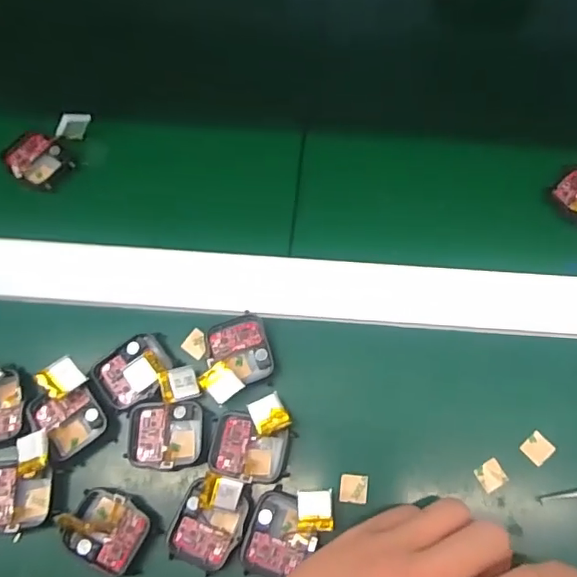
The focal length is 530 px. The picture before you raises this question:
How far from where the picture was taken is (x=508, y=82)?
0.99m

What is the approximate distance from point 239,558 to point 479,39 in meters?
0.99

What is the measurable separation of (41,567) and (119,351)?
0.13 m

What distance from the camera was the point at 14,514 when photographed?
30.9cm

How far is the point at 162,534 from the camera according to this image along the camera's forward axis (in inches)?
12.05

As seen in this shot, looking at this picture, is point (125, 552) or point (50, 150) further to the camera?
point (50, 150)

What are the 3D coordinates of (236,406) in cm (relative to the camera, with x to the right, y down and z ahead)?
(-2.9, 7.3, 32.2)

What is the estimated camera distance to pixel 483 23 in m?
0.96

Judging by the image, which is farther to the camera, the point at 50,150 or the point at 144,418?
the point at 50,150

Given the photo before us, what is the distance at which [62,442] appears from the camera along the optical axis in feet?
1.05

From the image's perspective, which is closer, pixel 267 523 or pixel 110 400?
pixel 267 523

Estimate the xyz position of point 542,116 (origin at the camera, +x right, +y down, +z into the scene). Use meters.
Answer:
(0.486, -0.323, 0.982)

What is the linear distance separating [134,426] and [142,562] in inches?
2.98

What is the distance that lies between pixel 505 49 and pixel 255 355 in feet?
2.97

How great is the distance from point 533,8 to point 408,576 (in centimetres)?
98.1

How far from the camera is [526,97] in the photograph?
984mm

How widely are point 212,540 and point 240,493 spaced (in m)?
0.03

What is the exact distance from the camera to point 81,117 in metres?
0.40

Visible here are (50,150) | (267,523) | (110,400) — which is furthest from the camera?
(50,150)

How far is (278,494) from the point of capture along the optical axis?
0.30 metres

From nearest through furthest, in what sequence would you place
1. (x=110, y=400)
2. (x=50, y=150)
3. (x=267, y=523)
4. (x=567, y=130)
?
1. (x=267, y=523)
2. (x=110, y=400)
3. (x=50, y=150)
4. (x=567, y=130)

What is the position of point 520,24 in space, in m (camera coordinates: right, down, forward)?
(0.417, -0.464, 0.931)

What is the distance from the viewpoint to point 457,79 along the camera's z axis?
3.409 ft
